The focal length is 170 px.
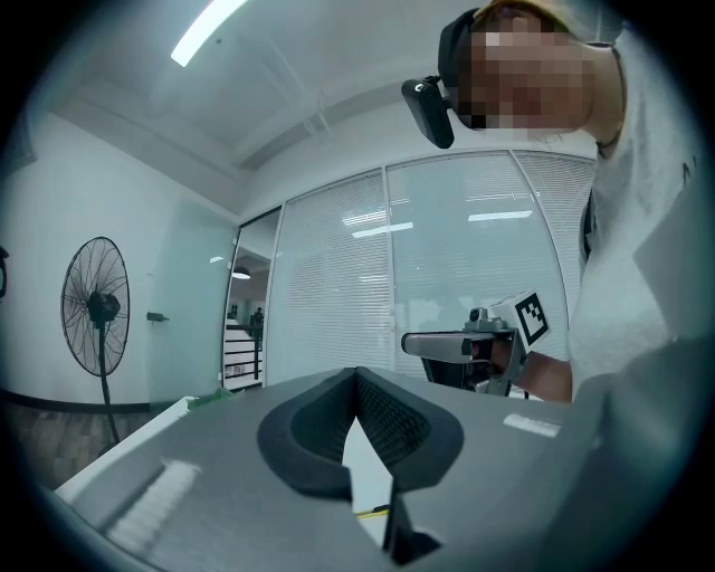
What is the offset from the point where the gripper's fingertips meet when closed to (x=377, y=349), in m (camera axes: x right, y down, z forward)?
(0.107, 0.338, 0.881)

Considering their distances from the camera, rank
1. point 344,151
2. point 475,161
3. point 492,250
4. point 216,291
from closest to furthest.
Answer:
point 492,250, point 475,161, point 344,151, point 216,291

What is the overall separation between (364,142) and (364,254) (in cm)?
131.6

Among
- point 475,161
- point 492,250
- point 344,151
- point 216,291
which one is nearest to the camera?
point 492,250

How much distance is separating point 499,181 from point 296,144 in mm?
2582

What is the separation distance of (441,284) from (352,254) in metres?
0.637

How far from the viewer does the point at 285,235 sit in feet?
5.052

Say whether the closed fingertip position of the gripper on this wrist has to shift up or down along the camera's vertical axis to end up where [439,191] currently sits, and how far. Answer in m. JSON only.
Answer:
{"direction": "up", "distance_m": 0.733}

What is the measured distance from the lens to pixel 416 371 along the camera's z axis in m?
0.883

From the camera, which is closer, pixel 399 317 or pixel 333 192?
pixel 399 317

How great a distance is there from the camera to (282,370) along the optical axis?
1220 millimetres

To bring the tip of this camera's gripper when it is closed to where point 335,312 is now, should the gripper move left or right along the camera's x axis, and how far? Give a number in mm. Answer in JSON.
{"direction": "left", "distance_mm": 164}

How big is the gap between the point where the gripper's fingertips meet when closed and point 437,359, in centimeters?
10.8

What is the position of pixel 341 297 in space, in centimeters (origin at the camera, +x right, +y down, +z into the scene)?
(-11.8, 8.7, 116.0)

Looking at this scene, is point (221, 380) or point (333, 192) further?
point (221, 380)

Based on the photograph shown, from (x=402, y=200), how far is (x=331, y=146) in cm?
128.4

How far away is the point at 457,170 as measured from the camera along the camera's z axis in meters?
1.044

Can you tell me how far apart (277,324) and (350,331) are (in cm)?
67.8

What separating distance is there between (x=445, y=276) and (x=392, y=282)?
0.321 meters

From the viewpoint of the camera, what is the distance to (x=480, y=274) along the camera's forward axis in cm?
86.7

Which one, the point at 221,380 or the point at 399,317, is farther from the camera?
the point at 221,380

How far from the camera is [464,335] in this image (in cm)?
17.0

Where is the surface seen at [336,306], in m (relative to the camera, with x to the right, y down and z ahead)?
(-0.149, 0.150, 1.159)

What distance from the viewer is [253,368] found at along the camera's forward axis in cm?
216.4

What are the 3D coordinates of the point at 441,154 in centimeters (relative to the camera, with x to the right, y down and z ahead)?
(68.6, -107.4, 110.0)

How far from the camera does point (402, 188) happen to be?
1.176m

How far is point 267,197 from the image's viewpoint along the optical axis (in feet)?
6.098
